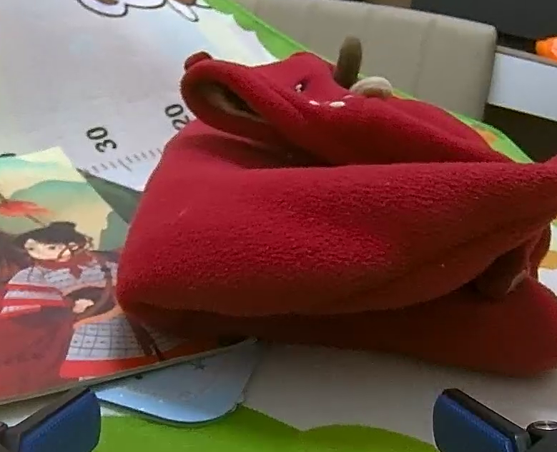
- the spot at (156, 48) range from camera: 577 mm
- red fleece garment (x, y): (350, 234)
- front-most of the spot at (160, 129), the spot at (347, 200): the spot at (347, 200)
